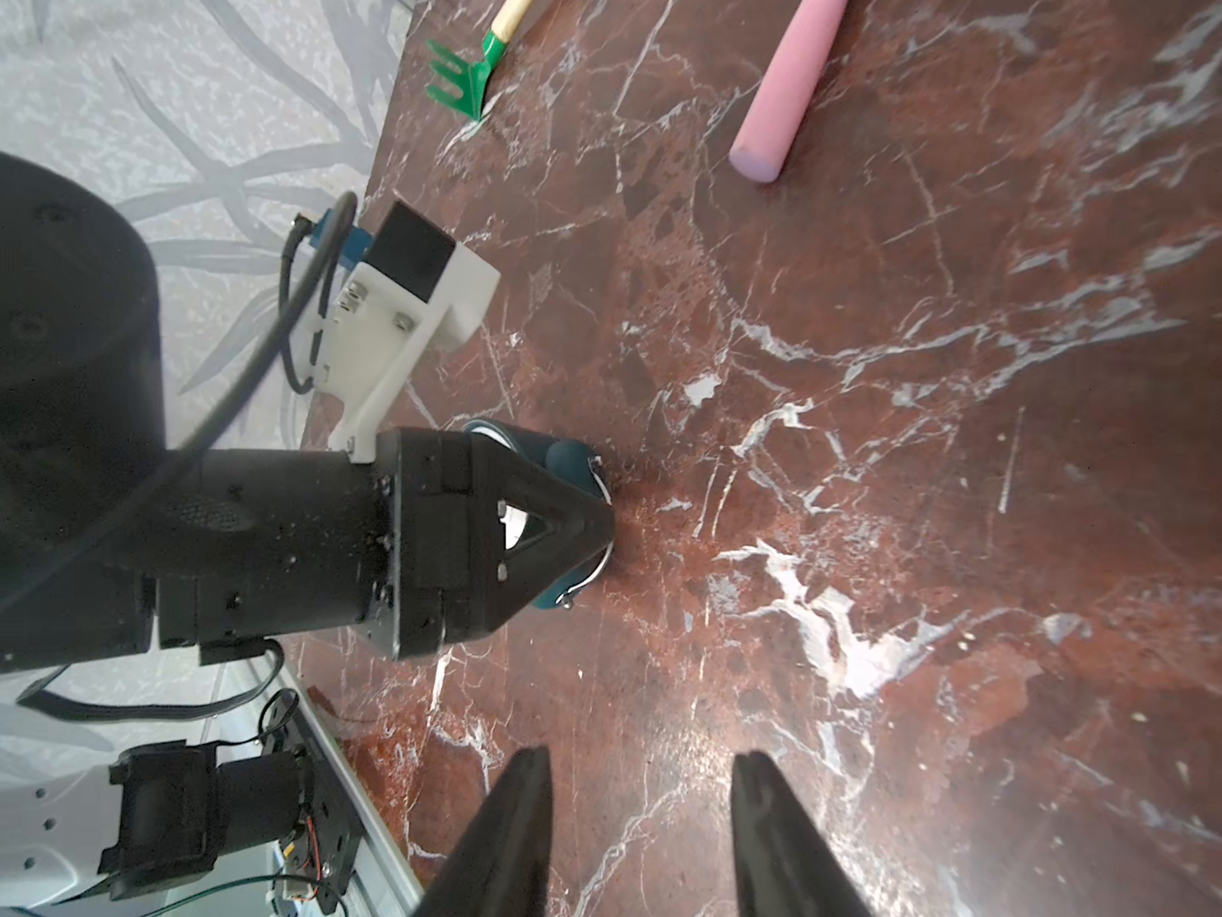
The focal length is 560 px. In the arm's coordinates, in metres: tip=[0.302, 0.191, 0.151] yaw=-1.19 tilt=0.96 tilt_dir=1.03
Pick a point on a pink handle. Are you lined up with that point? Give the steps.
Pink handle: at (767, 133)
Spot straight below the gripper: (901, 686)
Gap right in the picture: about -0.027 m
Gap up in the picture: about 0.222 m
Picture right, in the arm's axes = (cos(yaw), sin(yaw)) = (cos(-1.19), sin(-1.19)) = (0.372, -0.928)
Picture up, in the arm's axes = (-sin(yaw), cos(yaw)) = (0.928, 0.372)
Move = gap right * picture right + gap up * picture up = -0.027 * (0.372, -0.928) + 0.222 * (0.928, 0.372) = (0.196, 0.108) m
Target = tip + move = (0.302, 0.191) + (0.196, 0.108) = (0.498, 0.299) m
Distance to move = sqrt(0.196^2 + 0.108^2) = 0.224 m
Lined up (within 0.02 m)? 0.224 >= 0.02, so no
